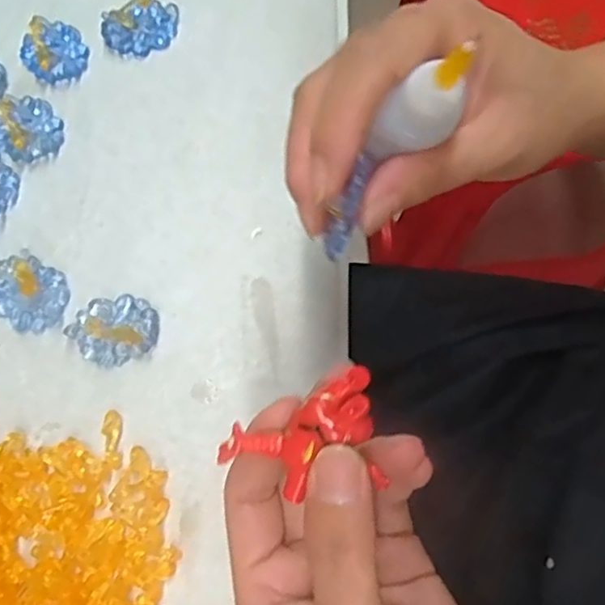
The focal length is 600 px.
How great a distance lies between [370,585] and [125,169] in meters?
0.22

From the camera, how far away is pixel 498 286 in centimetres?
41.4

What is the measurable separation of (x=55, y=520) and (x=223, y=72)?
0.728 feet

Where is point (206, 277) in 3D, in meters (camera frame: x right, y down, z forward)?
(-0.043, -0.011, 0.272)

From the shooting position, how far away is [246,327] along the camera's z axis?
26.4 cm

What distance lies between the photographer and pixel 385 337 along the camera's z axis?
0.38 m

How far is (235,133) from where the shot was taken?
293 millimetres

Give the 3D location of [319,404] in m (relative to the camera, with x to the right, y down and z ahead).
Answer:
(0.005, 0.028, 0.166)

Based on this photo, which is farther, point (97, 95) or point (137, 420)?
point (97, 95)

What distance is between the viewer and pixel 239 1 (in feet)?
1.05

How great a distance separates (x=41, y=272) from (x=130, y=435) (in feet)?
0.28

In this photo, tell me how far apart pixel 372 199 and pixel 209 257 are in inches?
4.32

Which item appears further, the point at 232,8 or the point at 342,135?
the point at 232,8

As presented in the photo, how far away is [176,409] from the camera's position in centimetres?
25.2

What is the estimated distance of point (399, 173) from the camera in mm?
188

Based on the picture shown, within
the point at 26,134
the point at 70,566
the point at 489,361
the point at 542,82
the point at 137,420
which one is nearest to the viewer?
the point at 542,82

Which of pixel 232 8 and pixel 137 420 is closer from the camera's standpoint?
pixel 137 420

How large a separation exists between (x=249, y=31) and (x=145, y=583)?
0.868 feet

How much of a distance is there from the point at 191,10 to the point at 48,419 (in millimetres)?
217

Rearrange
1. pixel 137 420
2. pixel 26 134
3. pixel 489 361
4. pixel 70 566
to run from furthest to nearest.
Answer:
pixel 489 361 > pixel 26 134 > pixel 137 420 > pixel 70 566

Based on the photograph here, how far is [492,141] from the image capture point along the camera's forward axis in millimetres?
195

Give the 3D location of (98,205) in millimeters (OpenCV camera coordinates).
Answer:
(-95, -45, 282)

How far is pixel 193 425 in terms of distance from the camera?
9.80 inches
